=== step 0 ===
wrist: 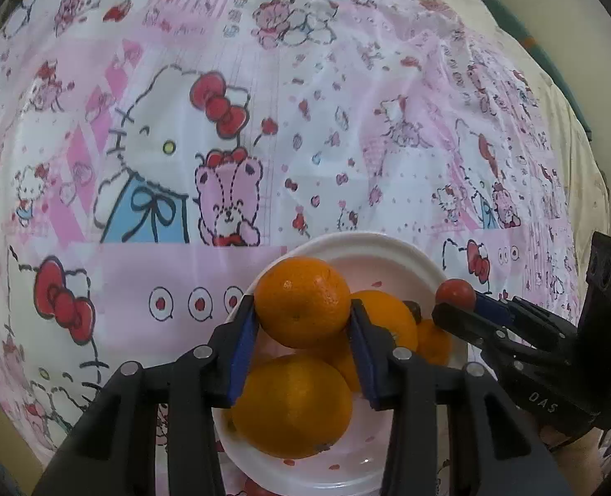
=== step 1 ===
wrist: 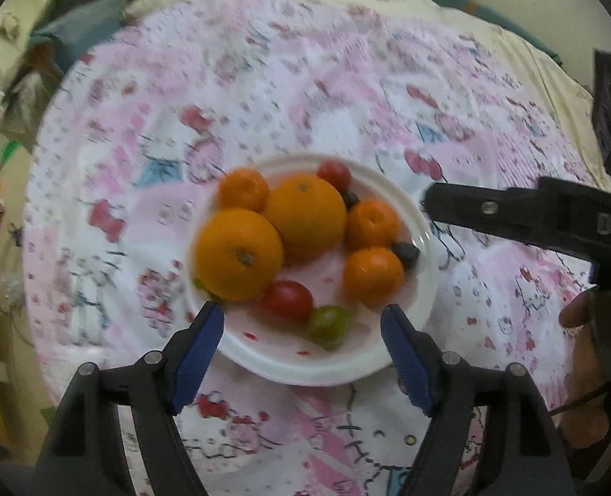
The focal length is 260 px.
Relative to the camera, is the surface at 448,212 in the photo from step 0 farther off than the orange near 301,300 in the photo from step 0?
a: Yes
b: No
a
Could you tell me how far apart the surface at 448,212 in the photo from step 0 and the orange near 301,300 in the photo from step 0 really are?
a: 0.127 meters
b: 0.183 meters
b
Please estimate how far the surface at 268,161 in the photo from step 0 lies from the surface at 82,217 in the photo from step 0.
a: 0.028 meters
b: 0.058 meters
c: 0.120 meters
c
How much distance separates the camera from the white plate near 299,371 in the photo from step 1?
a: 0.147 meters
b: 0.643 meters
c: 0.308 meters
a
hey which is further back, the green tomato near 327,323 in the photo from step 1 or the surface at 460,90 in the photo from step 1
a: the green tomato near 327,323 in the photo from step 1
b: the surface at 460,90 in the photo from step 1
b
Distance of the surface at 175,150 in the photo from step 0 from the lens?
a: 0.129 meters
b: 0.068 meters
a
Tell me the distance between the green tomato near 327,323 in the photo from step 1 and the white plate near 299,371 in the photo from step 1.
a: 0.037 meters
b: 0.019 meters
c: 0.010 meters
a
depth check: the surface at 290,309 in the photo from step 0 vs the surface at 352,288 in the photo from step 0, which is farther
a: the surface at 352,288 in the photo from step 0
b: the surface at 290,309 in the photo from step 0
a
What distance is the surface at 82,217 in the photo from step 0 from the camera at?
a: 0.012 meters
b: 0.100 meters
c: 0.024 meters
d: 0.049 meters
b
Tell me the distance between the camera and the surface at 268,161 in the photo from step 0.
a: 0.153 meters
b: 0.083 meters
a
